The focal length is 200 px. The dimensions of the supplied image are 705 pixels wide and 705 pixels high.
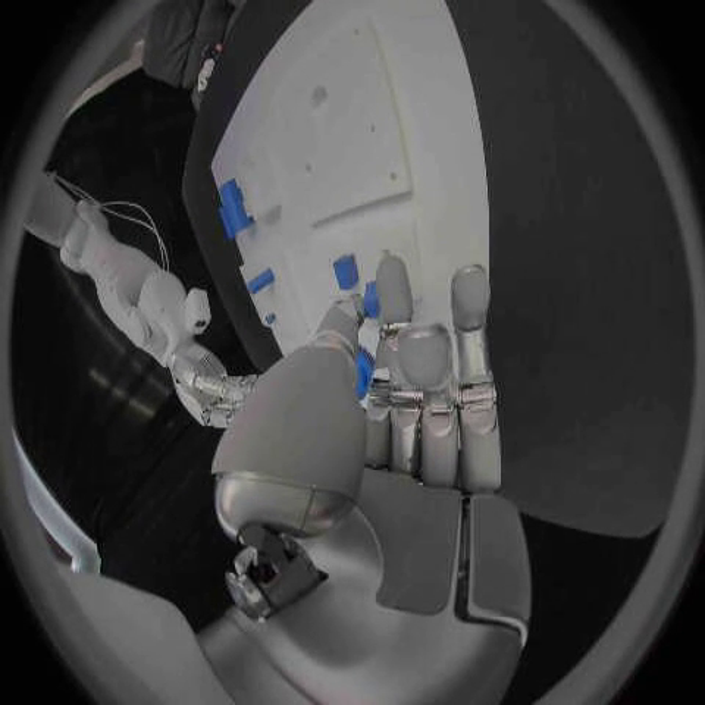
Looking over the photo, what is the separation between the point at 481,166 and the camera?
0.09m

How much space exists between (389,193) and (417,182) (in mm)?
20

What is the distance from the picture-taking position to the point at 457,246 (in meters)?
0.12

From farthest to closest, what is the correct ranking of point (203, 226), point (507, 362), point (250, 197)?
point (203, 226), point (250, 197), point (507, 362)

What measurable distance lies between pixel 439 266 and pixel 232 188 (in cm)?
27.0

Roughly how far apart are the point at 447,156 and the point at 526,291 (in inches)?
3.57

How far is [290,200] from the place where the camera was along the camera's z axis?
18.3 centimetres

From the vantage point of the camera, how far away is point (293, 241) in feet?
0.70

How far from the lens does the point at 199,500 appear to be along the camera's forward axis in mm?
657

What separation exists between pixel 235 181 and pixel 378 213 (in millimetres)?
218

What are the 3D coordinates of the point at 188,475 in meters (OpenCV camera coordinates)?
(-0.871, 0.511, 0.749)

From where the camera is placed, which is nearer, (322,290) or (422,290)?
(422,290)

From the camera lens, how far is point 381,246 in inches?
5.83

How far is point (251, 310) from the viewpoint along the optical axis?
0.43m

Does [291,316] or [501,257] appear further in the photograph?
[291,316]

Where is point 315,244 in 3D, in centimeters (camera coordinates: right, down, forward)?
(-4.2, -9.2, 19.5)

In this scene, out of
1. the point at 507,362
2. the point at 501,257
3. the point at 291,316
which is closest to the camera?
the point at 501,257

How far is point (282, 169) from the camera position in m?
0.16

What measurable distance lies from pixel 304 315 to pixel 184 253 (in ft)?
1.94

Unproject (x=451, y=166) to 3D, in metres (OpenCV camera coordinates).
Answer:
(0.061, -0.095, 0.096)

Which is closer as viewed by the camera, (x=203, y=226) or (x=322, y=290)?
(x=322, y=290)

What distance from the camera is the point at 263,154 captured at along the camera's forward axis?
0.540 ft

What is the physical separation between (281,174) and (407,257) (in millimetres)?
152
